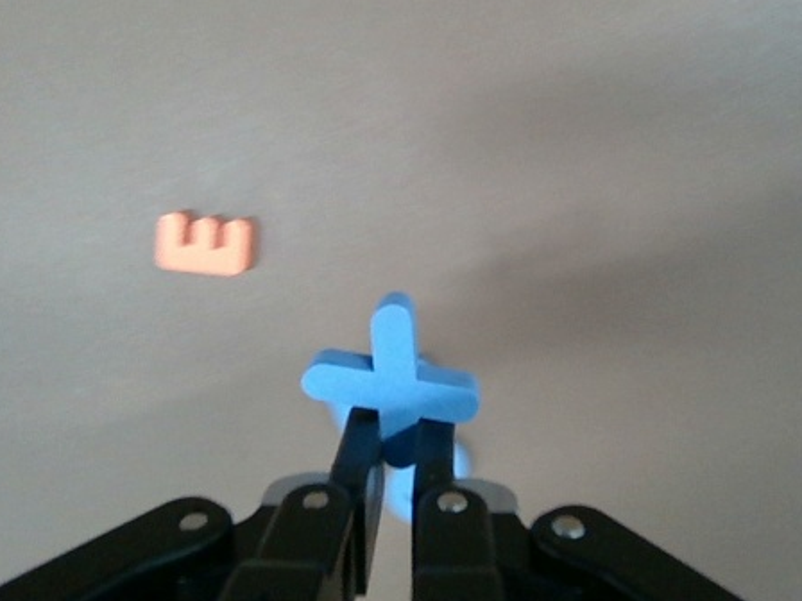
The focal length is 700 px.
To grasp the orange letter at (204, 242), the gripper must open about 21 millimeters.
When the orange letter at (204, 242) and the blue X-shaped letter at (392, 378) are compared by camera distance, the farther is the orange letter.
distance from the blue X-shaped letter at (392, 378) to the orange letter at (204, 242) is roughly 127 millimeters
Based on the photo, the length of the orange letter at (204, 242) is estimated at 36 millimeters.
